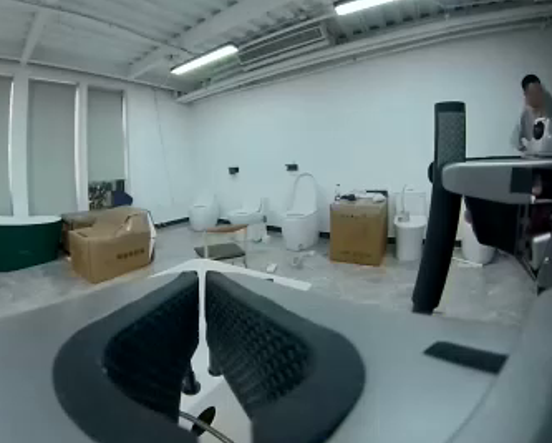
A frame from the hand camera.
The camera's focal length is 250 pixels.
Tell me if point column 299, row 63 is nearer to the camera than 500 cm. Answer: yes
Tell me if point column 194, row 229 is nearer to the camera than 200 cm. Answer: no
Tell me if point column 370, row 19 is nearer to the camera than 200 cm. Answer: no
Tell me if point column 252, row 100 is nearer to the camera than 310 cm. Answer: no
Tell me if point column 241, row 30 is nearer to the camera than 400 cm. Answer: yes
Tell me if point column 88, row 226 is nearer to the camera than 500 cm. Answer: yes
